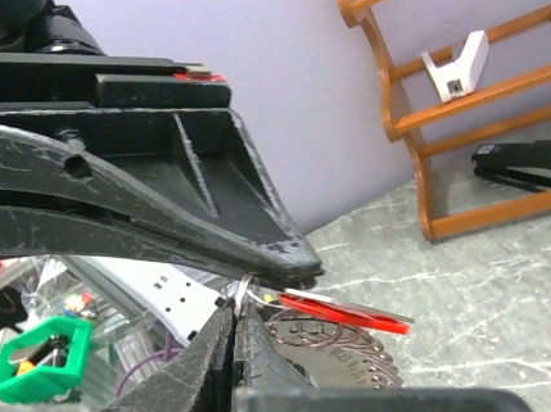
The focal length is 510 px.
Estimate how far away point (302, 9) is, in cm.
63.3
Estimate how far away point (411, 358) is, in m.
0.562
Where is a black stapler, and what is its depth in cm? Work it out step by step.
Position in the image: (497, 162)
Edge pixels: (530, 143), (534, 192)
Apparent size = sqrt((534 - 530)^2 + (192 - 143)^2) = 49 px
Physical size ≈ 5.9 cm
Depth = focal length * physical size / apparent size = 510 * 5.9 / 49 = 61.4 cm
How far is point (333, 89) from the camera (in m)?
0.699
